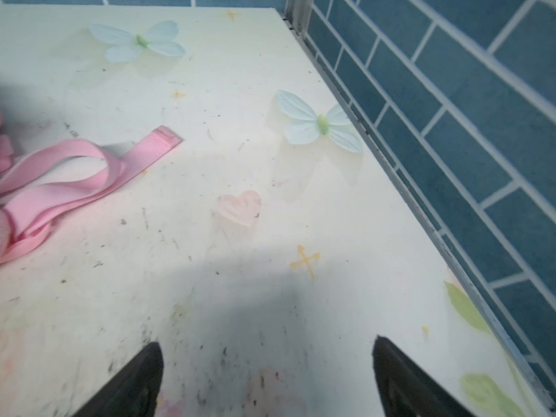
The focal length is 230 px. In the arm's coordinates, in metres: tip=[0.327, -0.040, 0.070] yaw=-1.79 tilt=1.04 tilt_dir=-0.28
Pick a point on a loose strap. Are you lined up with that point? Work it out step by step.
Loose strap: at (86, 186)
Spot straight below the gripper: (251, 361)
Offset right in the picture ≈ -0.132 m
Offset up in the picture ≈ 0.111 m
Picture right, in the arm's axes = (cos(yaw), sin(yaw)) = (cos(-1.79), sin(-1.79)) = (-0.217, -0.976)
Picture up, in the arm's axes = (-sin(yaw), cos(yaw)) = (0.976, -0.217)
Move = offset right · picture right + offset up · picture up = -0.132 · (-0.217, -0.976) + 0.111 · (0.976, -0.217) = (0.137, 0.105) m
Target = tip + move = (0.327, -0.040) + (0.137, 0.105) = (0.464, 0.065) m
Distance to move = √(0.137² + 0.105²) = 0.173 m
Lined up (within 0.02 m)? 0.173 ≥ 0.02, so no
